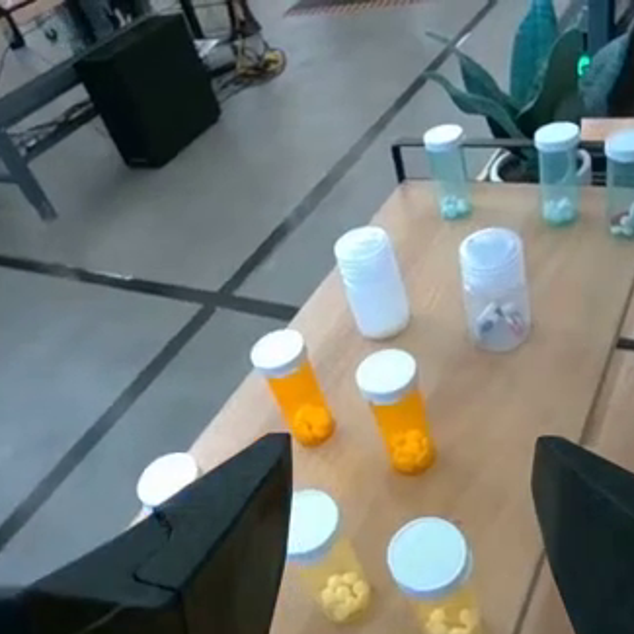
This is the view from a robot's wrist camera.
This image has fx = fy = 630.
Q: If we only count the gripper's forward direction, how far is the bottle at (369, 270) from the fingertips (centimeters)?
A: 25.5 cm
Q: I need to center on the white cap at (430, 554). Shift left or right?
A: Right
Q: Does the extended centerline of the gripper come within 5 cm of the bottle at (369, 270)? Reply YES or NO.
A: YES
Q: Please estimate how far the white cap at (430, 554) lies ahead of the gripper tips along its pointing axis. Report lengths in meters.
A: 0.073 m
